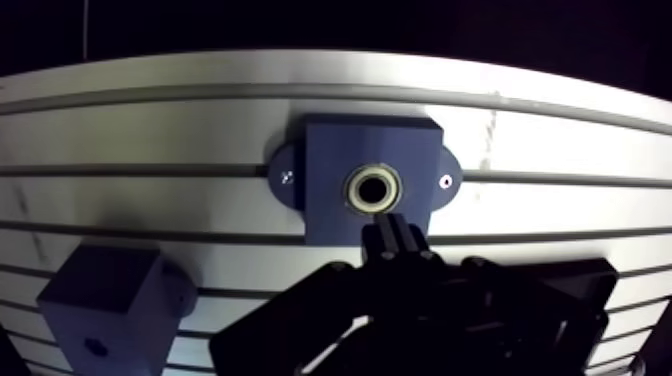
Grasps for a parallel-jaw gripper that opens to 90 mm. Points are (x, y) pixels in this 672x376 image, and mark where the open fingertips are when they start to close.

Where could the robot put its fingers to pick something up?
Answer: [[560, 292], [595, 248]]

